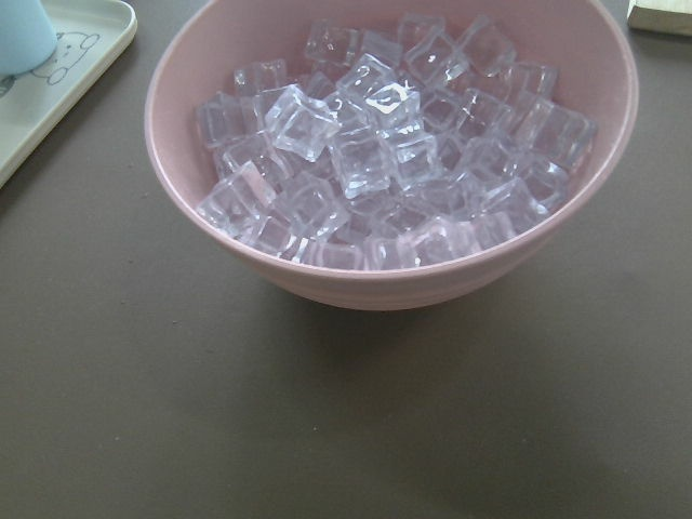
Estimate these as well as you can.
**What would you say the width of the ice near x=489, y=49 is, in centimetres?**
2.6 centimetres

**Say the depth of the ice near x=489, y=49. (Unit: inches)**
10.1 inches

